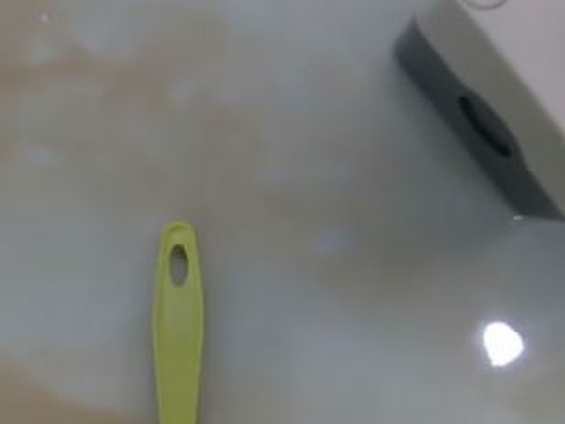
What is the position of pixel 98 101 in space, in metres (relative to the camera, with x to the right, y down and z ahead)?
(-0.061, -0.037, 0.273)

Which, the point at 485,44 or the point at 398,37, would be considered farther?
the point at 398,37

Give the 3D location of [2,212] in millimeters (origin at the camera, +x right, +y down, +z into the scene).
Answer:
(-94, 0, 272)

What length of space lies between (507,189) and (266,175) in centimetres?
7.4

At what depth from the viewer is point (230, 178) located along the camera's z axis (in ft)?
0.902

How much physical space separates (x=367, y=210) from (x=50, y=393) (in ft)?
0.405

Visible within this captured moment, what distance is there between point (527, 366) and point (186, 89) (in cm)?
14.3

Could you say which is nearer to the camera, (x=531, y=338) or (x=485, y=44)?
(x=485, y=44)

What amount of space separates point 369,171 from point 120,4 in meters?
0.099

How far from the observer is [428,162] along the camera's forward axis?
277mm

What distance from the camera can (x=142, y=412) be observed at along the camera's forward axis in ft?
0.901

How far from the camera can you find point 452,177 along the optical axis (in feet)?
0.910

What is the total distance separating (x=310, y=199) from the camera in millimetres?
276

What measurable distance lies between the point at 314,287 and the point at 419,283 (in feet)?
0.111

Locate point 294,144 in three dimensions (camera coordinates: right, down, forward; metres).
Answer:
(0.004, -0.022, 0.275)

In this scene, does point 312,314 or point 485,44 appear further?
point 312,314

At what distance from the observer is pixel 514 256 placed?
0.914 ft

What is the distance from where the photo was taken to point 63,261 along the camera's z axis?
27.3 cm

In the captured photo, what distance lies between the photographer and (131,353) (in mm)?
274

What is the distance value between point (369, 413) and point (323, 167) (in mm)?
83

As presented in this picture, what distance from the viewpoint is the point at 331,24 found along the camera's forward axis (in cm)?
27.5
